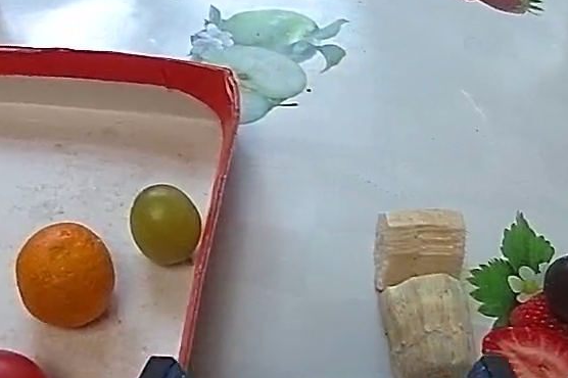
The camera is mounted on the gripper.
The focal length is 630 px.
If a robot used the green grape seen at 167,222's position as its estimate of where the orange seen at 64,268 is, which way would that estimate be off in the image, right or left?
right
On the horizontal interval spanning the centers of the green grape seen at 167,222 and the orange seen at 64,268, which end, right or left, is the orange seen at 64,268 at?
left
